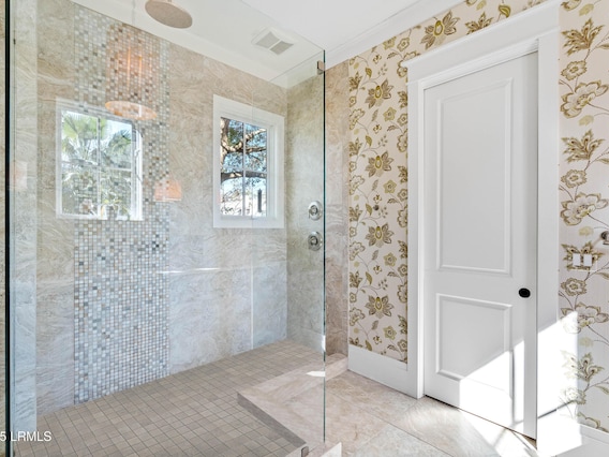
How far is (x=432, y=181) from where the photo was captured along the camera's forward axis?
6.72 feet

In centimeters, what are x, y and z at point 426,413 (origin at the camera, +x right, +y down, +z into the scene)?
(78, 118, 189)

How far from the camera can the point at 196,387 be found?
1818 mm

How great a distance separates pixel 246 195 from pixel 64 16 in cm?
135

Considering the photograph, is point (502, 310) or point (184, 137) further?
point (184, 137)

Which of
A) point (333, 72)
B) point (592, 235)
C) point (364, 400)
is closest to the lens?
point (592, 235)

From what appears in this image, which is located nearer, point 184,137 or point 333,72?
point 184,137

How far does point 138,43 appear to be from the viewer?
73.4 inches

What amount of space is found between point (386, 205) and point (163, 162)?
160 cm

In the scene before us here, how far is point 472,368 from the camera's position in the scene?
6.12 ft

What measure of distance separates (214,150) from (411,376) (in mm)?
2121

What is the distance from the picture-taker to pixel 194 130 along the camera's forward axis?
2114 mm

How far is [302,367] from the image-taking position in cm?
189

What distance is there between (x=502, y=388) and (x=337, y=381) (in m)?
1.12

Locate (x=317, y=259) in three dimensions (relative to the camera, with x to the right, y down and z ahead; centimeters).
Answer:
(9, 20, 196)

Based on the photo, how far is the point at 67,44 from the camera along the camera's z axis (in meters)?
1.63

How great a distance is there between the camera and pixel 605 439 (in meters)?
1.36

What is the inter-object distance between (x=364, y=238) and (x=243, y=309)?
109 centimetres

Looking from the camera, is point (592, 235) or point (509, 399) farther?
point (509, 399)

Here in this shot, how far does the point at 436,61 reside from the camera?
1955 mm

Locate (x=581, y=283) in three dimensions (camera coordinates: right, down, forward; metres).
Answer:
(1.36, 0.27, 1.43)

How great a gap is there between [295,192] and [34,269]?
4.82 feet

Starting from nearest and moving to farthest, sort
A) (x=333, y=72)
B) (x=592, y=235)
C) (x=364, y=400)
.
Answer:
(x=592, y=235) < (x=364, y=400) < (x=333, y=72)
